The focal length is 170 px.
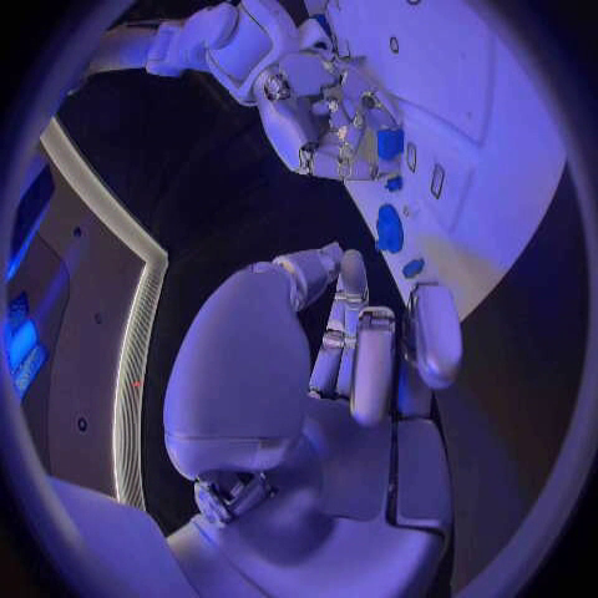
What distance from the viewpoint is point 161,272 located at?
1388mm

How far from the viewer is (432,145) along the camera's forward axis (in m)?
0.101

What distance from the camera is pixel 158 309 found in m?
1.240

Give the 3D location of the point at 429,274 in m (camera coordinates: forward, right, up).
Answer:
(0.191, 0.165, 0.028)

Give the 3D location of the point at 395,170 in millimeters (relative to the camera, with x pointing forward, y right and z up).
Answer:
(168, 111, 128)

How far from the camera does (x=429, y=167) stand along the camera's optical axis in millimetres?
119

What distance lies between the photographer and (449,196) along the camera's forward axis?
0.355ft

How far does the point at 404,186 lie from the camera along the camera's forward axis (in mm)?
180

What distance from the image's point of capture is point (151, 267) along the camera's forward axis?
51.72 inches

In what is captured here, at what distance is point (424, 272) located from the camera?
0.661ft

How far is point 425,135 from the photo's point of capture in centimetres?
10.4
